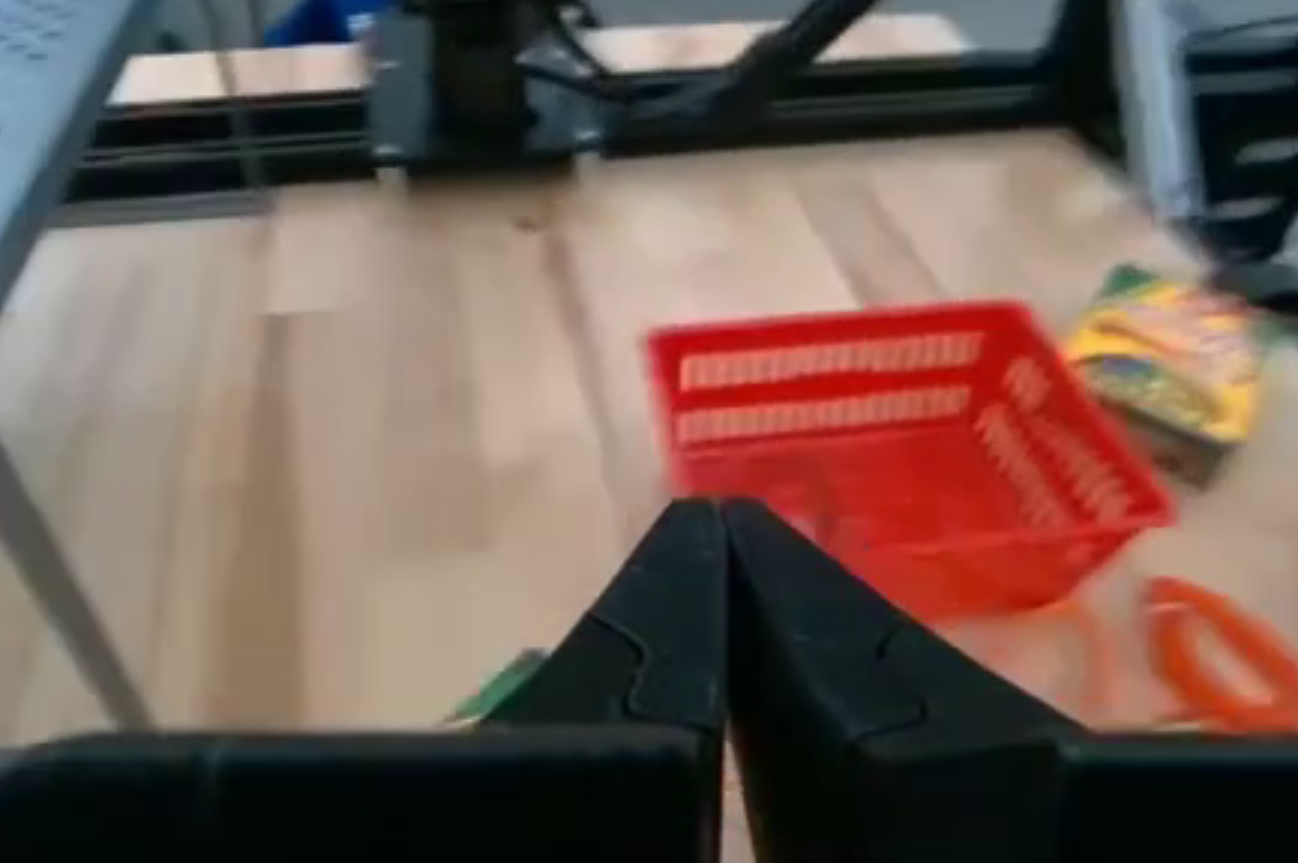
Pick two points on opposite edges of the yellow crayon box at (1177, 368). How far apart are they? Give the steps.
Physical span: about 7.5 cm
Edge pixels: (1087, 314), (1254, 415)
Span in pixels = sqrt((1254 - 1087)^2 + (415 - 314)^2) = 195 px
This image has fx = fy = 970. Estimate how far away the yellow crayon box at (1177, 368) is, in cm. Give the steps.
Depth = focal length * physical span / span in pixels = 970 * 7.5 / 195 = 37.3 cm
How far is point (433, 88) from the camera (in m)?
0.53
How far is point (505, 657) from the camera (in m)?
0.32
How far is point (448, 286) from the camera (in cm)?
46.9
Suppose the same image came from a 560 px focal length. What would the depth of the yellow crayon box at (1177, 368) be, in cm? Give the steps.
Depth = focal length * physical span / span in pixels = 560 * 7.5 / 195 = 21.5 cm
